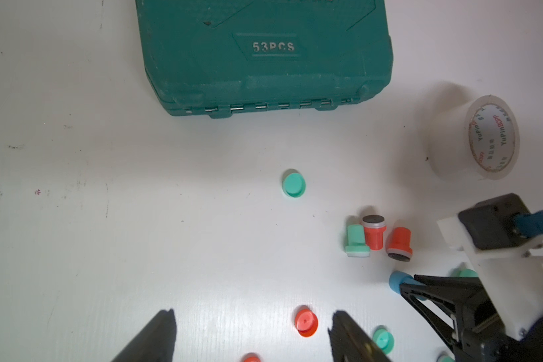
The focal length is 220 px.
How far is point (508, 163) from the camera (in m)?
0.281
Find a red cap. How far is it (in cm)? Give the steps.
Pixel: (306, 322)
Opposite edges: (299, 311), (313, 333)
Apparent span = √((313 − 299)² + (333 − 311)²) = 26 px
Actual span ≈ 2.9 cm
Depth = focal length × actual span / apparent span = 220 × 2.9 / 26 = 24.5 cm
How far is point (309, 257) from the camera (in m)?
0.262
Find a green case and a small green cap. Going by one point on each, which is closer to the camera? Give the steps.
Green case: at (237, 54), depth ≈ 19.3 cm
Small green cap: at (292, 182), depth ≈ 25.7 cm
Depths: 19.3 < 25.7
Closer to the camera: green case
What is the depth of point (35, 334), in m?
0.198
